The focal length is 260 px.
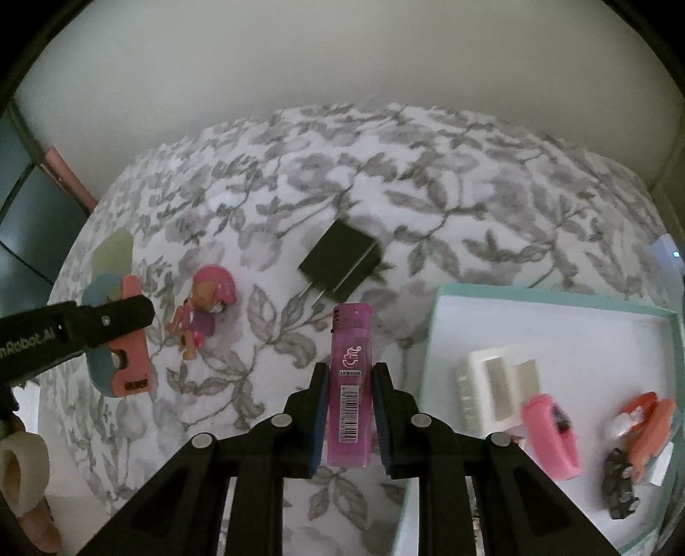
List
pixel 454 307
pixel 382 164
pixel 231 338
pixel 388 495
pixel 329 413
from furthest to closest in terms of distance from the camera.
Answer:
pixel 382 164, pixel 231 338, pixel 454 307, pixel 388 495, pixel 329 413

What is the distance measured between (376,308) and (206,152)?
1.340 ft

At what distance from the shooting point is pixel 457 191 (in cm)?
21.5

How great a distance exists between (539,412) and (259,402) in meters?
0.181

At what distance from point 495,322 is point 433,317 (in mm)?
56

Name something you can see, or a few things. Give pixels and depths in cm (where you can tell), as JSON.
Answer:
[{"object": "red clip", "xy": [646, 419]}, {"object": "teal-rimmed white tray", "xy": [556, 299], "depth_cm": 14.1}, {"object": "dark toy car", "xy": [618, 483]}, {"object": "black charger", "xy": [340, 261], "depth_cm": 17.9}, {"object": "pink lighter", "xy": [350, 377], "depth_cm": 11.4}, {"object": "tape roll", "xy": [21, 470]}]

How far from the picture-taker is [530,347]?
0.492 feet

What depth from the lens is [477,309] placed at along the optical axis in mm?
168

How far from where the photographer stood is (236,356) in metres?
0.190

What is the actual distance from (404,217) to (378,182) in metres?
0.051

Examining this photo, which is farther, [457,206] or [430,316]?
[457,206]

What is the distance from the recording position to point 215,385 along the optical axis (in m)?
0.183

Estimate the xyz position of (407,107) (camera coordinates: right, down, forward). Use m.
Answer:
(0.089, -0.286, 0.303)

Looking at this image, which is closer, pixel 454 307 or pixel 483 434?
pixel 483 434

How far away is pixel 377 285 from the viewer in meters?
0.195

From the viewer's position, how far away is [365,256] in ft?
0.581

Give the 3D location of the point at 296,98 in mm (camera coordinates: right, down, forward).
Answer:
(-91, -367, 366)

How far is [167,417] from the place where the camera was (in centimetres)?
17.7
